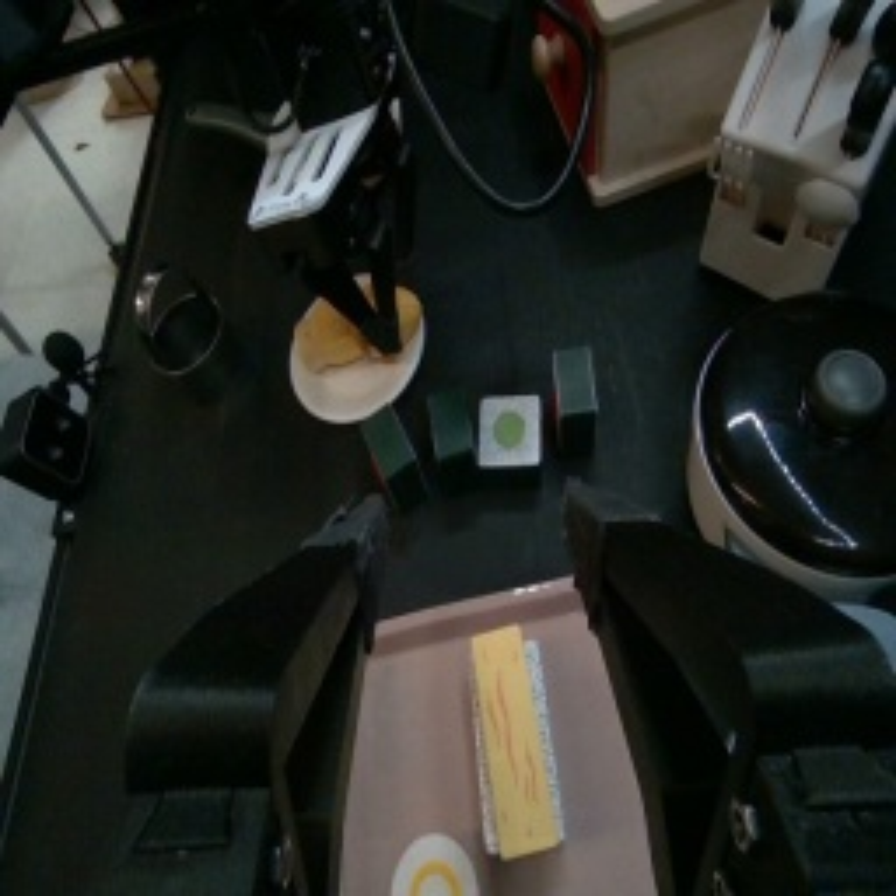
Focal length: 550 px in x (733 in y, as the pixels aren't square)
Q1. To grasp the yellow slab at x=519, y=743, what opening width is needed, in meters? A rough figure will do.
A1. Approx. 0.03 meters

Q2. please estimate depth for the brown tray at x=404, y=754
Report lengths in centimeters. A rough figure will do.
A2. Approx. 29 centimeters

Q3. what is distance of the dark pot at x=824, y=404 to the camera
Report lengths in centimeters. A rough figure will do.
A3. Approx. 24 centimeters

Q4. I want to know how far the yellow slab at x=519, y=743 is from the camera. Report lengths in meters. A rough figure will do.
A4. Approx. 0.25 meters

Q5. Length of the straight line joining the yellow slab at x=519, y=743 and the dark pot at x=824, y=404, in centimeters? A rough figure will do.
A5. Approx. 17 centimeters

